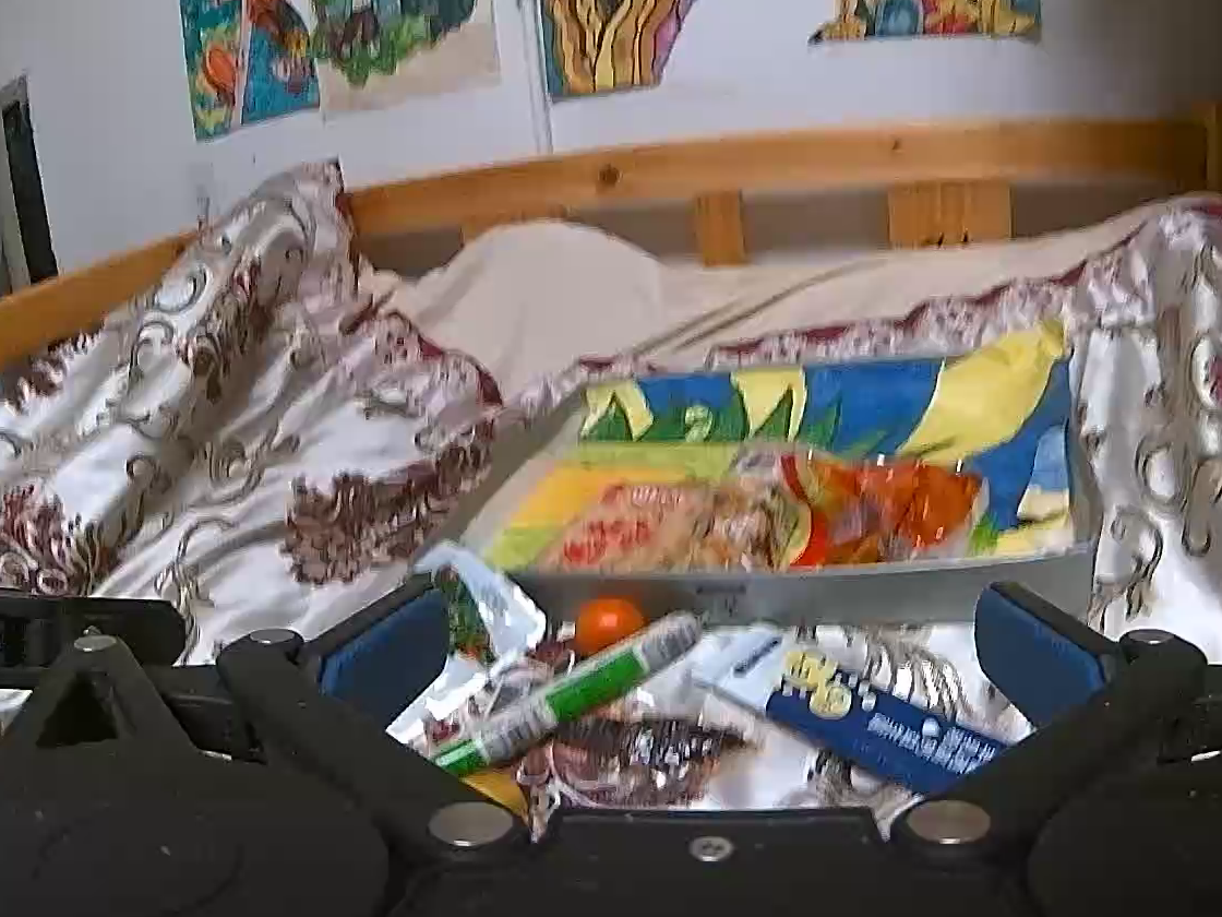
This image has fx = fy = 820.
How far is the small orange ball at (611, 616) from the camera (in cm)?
38.1
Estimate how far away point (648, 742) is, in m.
0.316
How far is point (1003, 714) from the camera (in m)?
0.292
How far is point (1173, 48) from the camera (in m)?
0.681
